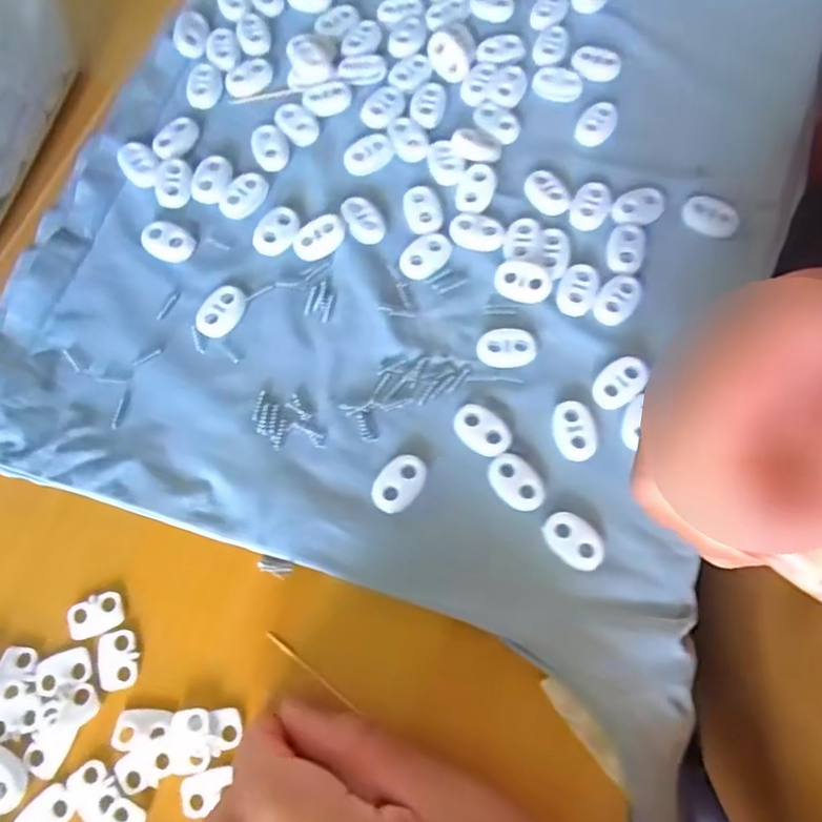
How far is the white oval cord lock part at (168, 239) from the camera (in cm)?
26.3
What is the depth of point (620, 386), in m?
0.234
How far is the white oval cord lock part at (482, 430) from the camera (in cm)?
23.3
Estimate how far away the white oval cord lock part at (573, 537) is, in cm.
22.0
